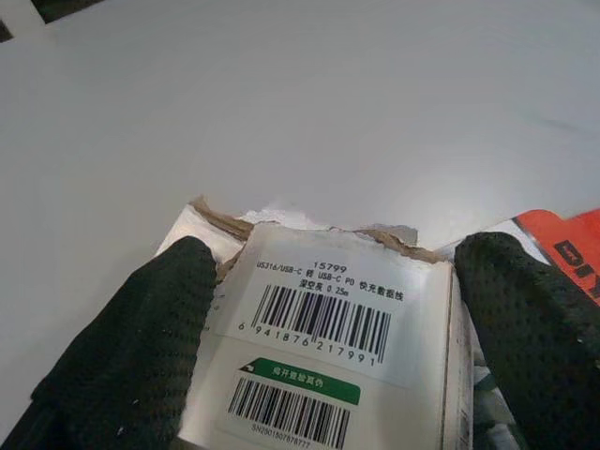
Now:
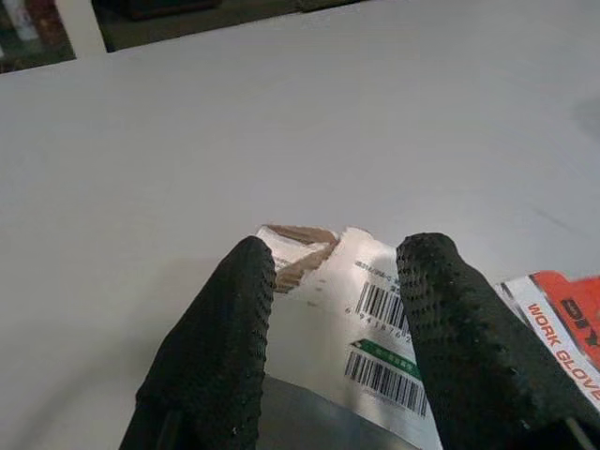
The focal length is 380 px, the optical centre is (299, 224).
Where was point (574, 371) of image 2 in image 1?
hidden
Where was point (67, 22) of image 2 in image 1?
out of view
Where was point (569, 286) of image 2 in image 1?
[564, 225]
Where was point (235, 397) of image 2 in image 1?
on the gripper
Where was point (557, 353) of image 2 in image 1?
hidden
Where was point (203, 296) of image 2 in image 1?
on the gripper
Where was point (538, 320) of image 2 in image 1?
hidden
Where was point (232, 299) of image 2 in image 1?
on the gripper
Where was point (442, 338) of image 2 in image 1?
on the gripper
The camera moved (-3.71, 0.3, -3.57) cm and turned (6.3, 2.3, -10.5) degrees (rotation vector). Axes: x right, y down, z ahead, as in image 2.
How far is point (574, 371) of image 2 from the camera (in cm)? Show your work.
In image 1: hidden, so can't triangulate
Estimated depth ≈ 14.5 cm
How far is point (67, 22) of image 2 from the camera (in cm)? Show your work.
In image 1: out of view, so can't triangulate
Estimated depth ≈ 69.7 cm
